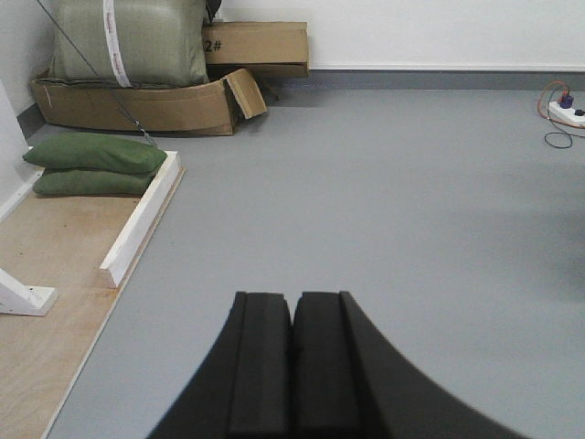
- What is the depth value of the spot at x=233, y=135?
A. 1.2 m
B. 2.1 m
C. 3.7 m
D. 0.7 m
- B
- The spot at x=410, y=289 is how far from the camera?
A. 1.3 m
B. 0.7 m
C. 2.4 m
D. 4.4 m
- A
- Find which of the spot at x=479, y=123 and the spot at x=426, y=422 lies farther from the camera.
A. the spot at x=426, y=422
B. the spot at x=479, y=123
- B
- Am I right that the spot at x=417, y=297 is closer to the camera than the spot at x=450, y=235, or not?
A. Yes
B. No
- A
